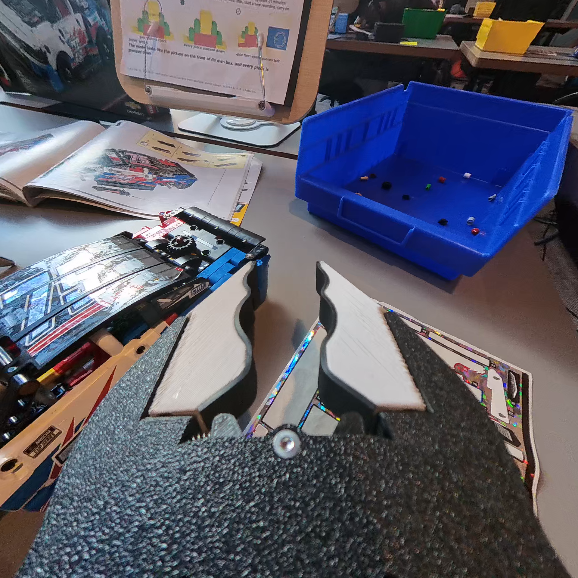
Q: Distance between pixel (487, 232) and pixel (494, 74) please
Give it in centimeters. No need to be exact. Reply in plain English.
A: The actual distance between pixel (487, 232) and pixel (494, 74) is close to 154 cm.
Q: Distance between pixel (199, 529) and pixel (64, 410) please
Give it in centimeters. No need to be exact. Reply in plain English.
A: The actual distance between pixel (199, 529) and pixel (64, 410) is close to 12 cm.
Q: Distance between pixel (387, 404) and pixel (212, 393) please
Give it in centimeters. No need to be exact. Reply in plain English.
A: The actual distance between pixel (387, 404) and pixel (212, 393) is close to 5 cm.
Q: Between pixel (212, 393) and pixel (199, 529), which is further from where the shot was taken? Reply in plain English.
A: Checking pixel (199, 529) against pixel (212, 393), the farther from the camera turns out to be pixel (212, 393).
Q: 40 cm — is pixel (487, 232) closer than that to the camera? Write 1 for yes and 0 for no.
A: 1
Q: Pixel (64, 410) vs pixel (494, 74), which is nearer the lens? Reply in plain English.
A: In the depth comparison of pixel (64, 410) and pixel (494, 74), the closer one is pixel (64, 410).
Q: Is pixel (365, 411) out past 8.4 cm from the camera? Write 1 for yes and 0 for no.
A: 0
